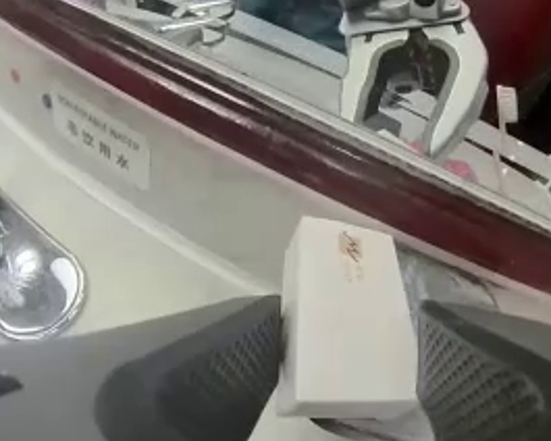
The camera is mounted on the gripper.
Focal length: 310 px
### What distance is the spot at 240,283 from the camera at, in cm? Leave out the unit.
22.2

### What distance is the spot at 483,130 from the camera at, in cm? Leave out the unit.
53.4

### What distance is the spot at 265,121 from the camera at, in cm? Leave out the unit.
14.0

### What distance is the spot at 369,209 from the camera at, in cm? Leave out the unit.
14.1

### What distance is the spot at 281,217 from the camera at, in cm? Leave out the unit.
17.0

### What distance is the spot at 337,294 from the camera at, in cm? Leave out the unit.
11.5

